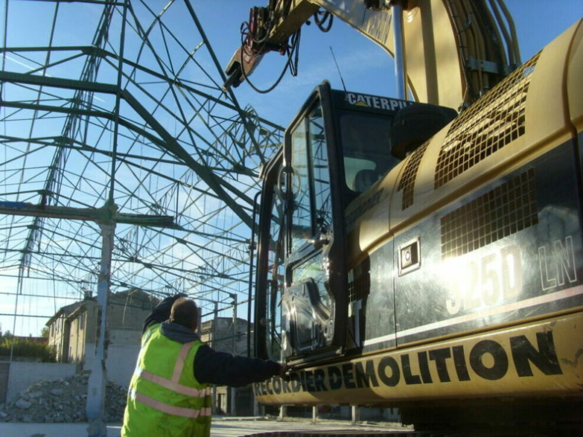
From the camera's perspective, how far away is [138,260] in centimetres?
2630

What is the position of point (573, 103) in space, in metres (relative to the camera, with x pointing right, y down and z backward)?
(0.91, -0.37, -2.08)

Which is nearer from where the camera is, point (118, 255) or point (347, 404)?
point (347, 404)

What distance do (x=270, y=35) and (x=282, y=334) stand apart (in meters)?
5.26

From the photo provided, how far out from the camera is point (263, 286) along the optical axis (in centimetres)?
526

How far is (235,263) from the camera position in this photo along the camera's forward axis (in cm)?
2559

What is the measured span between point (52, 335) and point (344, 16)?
55.8 m

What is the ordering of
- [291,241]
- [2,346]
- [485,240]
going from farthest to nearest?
[2,346], [291,241], [485,240]

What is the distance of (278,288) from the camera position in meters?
5.01

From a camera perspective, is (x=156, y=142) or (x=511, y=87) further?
(x=156, y=142)

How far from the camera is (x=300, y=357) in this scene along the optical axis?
3.77m

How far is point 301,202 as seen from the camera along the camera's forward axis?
4.06m

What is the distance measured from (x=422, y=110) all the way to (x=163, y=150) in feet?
47.5

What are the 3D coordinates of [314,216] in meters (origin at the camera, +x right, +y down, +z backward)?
(0.13, -0.01, -3.78)

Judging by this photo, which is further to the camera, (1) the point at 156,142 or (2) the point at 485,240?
(1) the point at 156,142

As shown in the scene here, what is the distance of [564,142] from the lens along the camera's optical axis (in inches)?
82.1

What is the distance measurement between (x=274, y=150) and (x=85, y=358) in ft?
69.1

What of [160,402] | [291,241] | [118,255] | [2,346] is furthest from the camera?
[2,346]

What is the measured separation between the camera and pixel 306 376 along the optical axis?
12.5ft

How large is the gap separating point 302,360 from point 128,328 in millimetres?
41618

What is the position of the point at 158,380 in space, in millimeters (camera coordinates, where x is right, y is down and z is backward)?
(-734, 894, -3551)

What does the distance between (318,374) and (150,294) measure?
103 ft

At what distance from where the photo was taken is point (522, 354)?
2.09m
